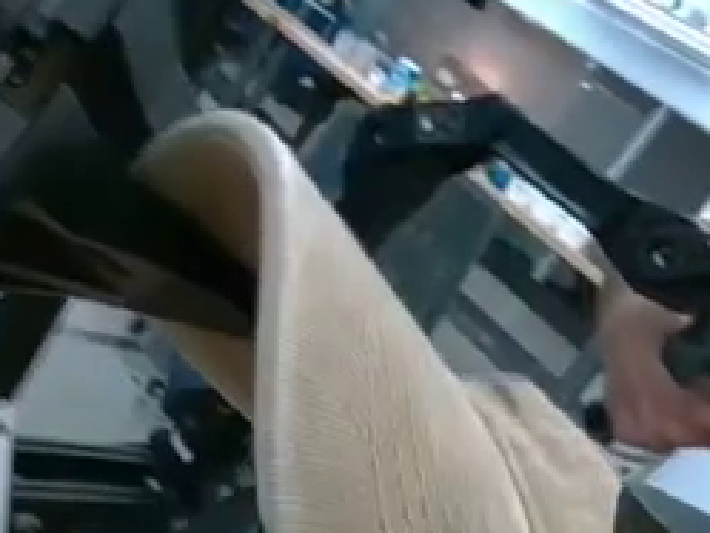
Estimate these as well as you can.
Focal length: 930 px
Measure how far point (352, 417) and point (648, 260) are from each other. Use millimetres. Answer: Approximately 482 millimeters.
Out of point (648, 260) and point (352, 417), which is closer in? Answer: Closer: point (352, 417)
Distance from point (417, 494) to point (24, 337)? Use millimetres. Answer: About 553 millimeters, straight-line.
Please give distance of point (104, 92) from point (332, 386). Use millimetres. Answer: The distance is about 107 millimeters.
camera to point (24, 337) distance pls
Use millimetres. Answer: The camera is 616 millimeters from point (24, 337).
Estimate depth: point (92, 508). Use millimetres. Answer: I'd say 753 millimeters.
Verify: point (104, 92) has smaller depth from the camera than point (332, 386). Answer yes or no. Answer: No
